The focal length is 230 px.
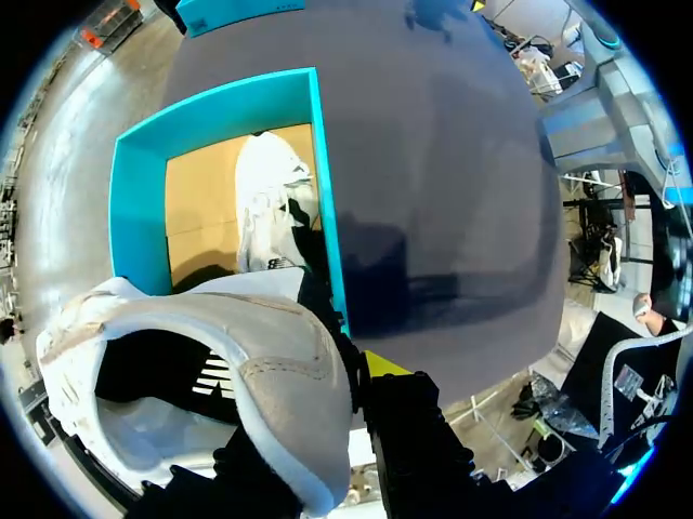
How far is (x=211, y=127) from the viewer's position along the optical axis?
253 millimetres

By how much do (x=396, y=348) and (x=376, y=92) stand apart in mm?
469

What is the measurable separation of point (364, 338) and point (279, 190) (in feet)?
0.873

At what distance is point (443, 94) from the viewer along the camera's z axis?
34.0 centimetres

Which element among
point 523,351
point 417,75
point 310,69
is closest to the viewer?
point 310,69

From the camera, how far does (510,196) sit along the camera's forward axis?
377 millimetres

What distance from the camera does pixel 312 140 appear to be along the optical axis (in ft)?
1.060

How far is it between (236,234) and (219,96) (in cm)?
20.9

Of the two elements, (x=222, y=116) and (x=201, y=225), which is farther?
(x=201, y=225)

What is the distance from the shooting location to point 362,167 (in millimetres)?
342

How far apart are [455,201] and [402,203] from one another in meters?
0.105

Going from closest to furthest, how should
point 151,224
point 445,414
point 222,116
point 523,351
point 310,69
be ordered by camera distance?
point 310,69 → point 222,116 → point 151,224 → point 523,351 → point 445,414

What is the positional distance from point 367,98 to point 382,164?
13.6 cm

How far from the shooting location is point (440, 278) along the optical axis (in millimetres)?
375

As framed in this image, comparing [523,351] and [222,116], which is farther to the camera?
[523,351]

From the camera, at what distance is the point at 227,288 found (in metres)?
0.110

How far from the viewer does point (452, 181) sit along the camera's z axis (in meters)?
0.360

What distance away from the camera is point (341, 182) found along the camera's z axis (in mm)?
341

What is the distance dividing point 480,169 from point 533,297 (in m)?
0.332

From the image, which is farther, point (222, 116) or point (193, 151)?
point (193, 151)

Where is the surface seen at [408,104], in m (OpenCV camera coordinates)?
(0.119, -0.299, 0.337)

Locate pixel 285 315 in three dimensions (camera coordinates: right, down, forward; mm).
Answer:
(-23, 20, 87)

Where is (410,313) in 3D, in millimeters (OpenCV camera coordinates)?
(114, 82, 376)
